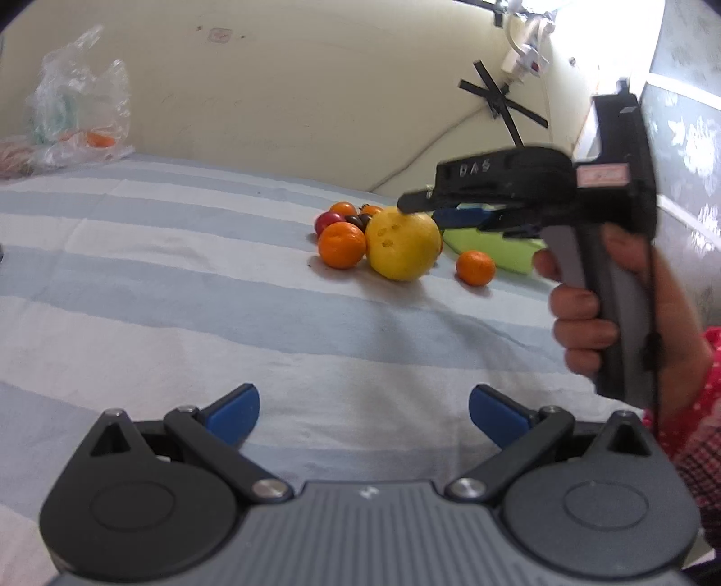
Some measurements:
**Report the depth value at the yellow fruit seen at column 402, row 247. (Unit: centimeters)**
27.2 centimeters.

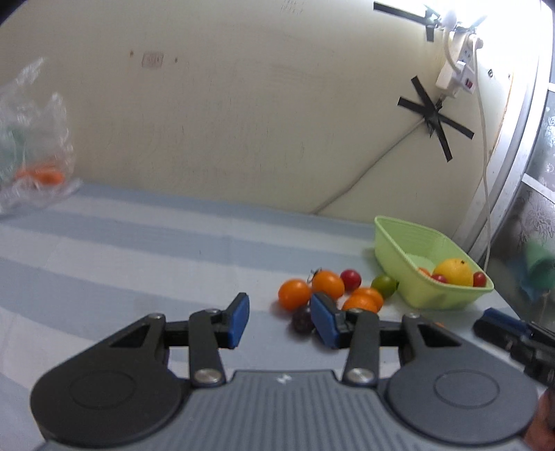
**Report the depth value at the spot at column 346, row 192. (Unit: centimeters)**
48.2 centimeters.

